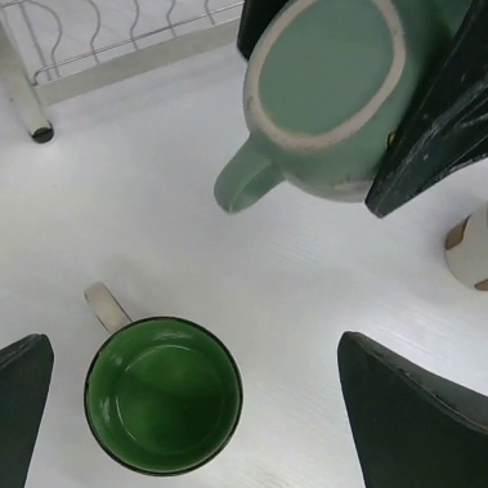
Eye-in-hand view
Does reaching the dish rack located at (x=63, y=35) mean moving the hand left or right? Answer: Left.
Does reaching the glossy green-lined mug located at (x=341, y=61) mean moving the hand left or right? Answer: Right.
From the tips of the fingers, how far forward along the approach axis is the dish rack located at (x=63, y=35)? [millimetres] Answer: 391 millimetres.
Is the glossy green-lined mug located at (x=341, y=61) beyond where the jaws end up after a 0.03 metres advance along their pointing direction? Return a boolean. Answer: True
